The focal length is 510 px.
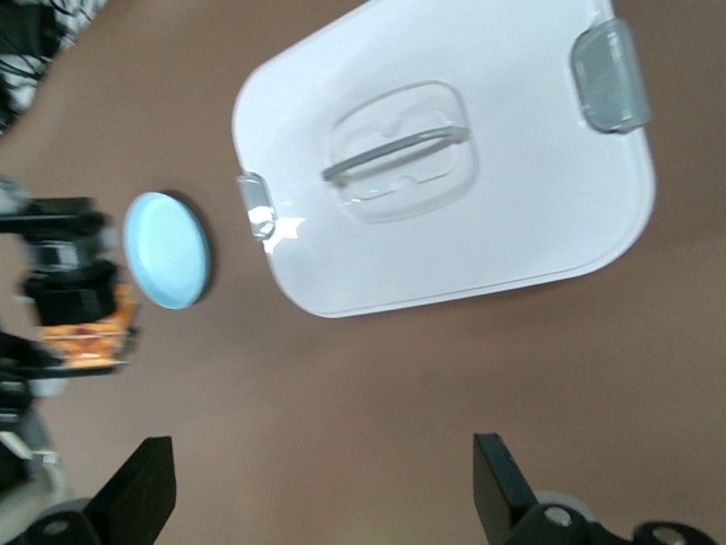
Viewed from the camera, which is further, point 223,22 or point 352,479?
point 352,479

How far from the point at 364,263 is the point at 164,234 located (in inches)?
19.13

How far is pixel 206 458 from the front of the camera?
880 millimetres

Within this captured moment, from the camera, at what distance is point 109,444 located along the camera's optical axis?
1.05 meters

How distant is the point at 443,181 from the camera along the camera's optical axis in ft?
1.27

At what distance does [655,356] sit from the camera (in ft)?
1.56

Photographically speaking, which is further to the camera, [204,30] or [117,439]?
[117,439]

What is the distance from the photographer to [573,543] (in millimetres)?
98

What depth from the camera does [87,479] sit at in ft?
3.74

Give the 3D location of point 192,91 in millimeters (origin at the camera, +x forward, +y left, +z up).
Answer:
(705, 241, 256)

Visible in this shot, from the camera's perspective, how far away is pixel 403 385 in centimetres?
62.8

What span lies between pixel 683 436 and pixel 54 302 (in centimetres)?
54.0

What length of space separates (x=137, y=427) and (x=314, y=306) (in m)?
0.69

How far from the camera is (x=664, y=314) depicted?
465mm

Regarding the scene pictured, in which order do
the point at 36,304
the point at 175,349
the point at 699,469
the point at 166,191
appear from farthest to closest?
1. the point at 175,349
2. the point at 166,191
3. the point at 699,469
4. the point at 36,304

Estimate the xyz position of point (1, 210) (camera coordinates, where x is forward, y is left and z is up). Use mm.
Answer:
(305, 221, 38)

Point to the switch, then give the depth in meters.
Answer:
(93, 338), 0.332 meters

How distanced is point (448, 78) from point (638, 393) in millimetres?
352
